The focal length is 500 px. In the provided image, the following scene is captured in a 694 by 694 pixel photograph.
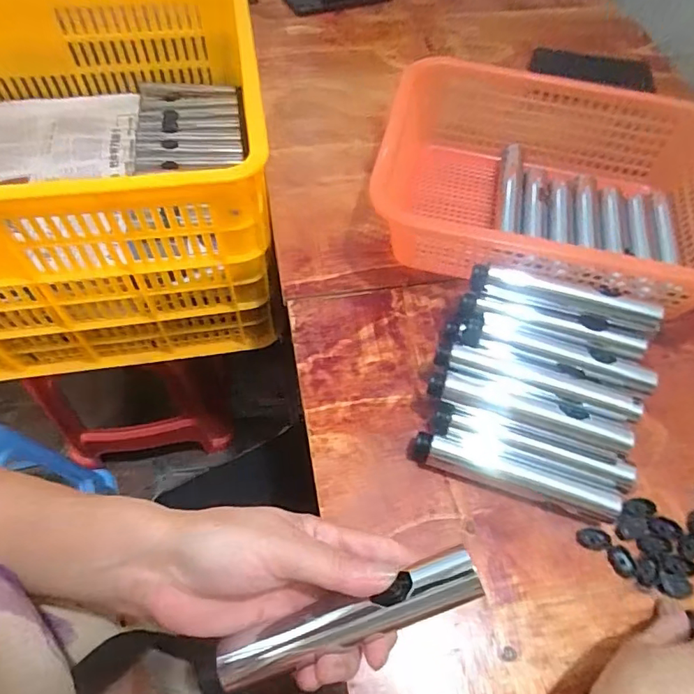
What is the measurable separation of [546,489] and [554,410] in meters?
0.060

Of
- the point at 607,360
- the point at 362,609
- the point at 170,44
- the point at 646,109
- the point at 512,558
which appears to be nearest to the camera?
the point at 362,609

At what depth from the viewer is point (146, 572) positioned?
0.248 meters

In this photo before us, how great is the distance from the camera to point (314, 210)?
1.762ft

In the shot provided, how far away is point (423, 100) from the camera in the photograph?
538mm

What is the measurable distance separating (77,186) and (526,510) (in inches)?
17.85

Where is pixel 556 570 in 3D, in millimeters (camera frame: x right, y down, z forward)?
(148, 158, 354)

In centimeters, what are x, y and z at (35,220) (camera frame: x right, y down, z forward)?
(-28.7, -11.6, 46.2)

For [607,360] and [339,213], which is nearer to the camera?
[607,360]

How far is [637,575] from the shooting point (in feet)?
1.157

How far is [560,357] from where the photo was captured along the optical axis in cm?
40.2

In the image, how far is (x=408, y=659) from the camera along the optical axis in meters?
0.323

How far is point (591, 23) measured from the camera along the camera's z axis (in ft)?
2.360

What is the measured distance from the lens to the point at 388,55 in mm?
694

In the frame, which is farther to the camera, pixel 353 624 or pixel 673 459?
pixel 673 459

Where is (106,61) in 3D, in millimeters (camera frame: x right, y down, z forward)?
(-347, -412, 724)

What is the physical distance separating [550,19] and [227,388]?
0.900 metres

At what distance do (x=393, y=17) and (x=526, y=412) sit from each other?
632 millimetres

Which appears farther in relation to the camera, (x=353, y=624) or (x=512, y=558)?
(x=512, y=558)

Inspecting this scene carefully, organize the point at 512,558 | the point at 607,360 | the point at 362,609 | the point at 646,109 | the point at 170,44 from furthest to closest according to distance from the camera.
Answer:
the point at 170,44, the point at 646,109, the point at 607,360, the point at 512,558, the point at 362,609

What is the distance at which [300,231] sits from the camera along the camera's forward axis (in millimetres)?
521

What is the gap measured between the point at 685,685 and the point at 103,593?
11.94 inches

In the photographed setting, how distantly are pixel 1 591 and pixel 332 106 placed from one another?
591 mm
